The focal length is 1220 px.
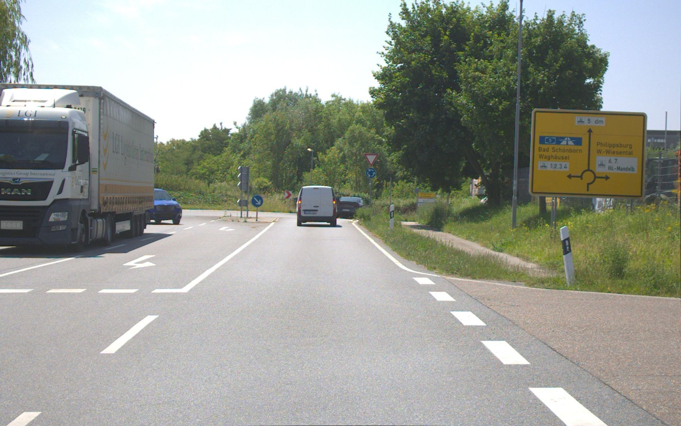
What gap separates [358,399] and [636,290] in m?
10.1

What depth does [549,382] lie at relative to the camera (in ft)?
31.3

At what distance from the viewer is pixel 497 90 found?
4292 cm

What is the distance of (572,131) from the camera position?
34050mm

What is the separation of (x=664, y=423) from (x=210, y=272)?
544 inches

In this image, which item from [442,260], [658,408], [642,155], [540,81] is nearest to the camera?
[658,408]

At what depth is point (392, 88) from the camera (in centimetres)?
6060

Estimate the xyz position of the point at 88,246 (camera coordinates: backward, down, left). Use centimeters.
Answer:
(-2889, 89, 594)

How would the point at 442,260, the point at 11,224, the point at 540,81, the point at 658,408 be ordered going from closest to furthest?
the point at 658,408
the point at 442,260
the point at 11,224
the point at 540,81

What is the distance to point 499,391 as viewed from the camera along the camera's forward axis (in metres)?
9.07

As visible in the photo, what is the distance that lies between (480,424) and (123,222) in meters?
26.0

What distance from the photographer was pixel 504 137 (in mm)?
43648

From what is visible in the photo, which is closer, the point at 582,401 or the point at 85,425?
the point at 85,425

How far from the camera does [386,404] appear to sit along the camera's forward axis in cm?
854

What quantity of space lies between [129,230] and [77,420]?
2692 cm

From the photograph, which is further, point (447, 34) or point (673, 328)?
point (447, 34)

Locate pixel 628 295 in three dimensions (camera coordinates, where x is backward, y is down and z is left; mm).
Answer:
(-17957, 1270, -4290)

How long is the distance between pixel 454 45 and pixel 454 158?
5185 mm

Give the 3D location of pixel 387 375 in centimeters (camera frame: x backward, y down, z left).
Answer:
(-992, 135, -41)

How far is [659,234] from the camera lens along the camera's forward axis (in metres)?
26.3

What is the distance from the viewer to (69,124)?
28.0 metres

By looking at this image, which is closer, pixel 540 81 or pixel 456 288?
pixel 456 288

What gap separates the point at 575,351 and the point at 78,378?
4567mm
